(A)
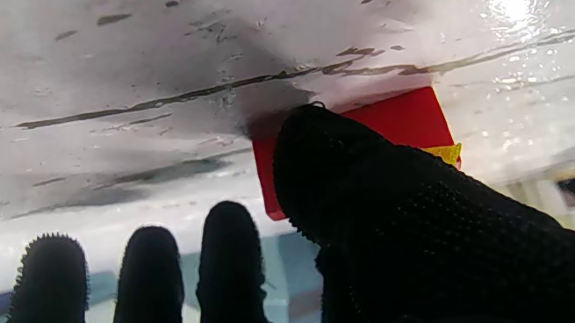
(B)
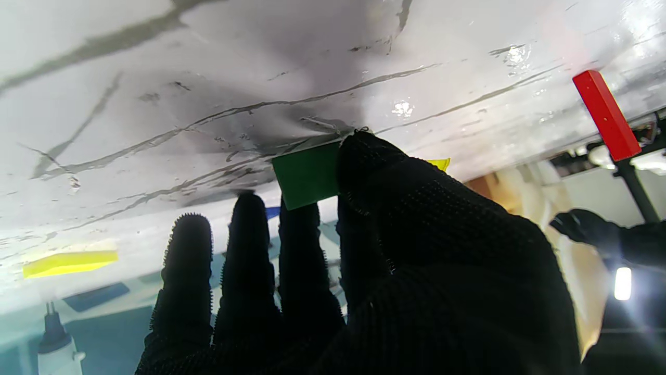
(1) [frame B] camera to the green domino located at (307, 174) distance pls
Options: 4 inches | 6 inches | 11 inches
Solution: 4 inches
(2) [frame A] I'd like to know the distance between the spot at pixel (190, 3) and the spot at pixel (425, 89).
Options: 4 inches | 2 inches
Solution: 2 inches
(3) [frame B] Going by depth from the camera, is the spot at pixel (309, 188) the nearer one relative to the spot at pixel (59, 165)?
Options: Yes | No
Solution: No
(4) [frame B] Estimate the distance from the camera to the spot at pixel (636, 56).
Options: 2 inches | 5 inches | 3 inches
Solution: 5 inches
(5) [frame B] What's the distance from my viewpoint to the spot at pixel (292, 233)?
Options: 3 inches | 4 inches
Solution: 4 inches
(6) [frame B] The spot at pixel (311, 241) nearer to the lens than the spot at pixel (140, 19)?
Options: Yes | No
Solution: No
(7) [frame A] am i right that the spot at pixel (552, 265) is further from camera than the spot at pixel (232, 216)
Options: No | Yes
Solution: No
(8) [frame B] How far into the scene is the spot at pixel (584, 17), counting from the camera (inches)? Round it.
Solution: 3 inches.
